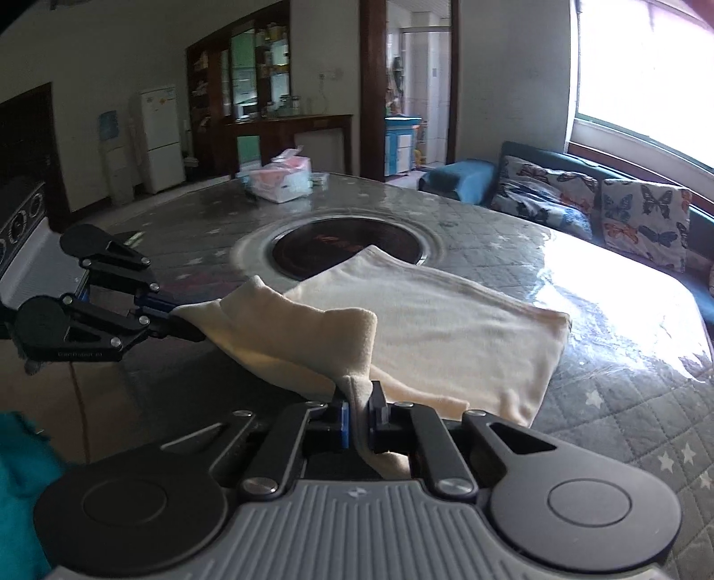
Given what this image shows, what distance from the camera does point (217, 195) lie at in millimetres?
760

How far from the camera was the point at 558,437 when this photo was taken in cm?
20.9

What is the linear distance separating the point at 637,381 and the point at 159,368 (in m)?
0.479

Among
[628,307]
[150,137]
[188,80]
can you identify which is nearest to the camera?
[628,307]

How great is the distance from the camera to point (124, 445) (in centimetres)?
19.9

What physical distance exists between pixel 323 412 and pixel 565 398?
0.241 m

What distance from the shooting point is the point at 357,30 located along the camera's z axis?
1940 millimetres

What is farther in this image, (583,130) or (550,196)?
(583,130)

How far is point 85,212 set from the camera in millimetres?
3114

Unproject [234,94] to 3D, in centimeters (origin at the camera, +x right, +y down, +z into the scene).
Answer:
(-169.3, -296.6, 361.1)

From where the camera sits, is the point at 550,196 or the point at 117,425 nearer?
the point at 117,425

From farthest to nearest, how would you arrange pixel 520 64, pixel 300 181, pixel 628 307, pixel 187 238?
1. pixel 520 64
2. pixel 300 181
3. pixel 187 238
4. pixel 628 307

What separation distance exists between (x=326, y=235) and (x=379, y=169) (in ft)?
8.135

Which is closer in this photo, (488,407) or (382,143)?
(488,407)

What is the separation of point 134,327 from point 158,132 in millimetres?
4331

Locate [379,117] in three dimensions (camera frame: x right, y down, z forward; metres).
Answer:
(0.182, -1.618, 2.442)

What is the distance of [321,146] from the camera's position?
2668 millimetres

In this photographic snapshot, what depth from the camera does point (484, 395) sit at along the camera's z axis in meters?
0.241

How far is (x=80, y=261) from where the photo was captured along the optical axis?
187mm

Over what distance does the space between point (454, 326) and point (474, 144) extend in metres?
2.122

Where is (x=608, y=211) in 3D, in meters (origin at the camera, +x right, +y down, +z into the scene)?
(1.409, -0.555, 1.409)

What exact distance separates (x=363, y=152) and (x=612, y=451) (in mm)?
2799

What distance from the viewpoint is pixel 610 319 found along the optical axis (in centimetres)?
33.0
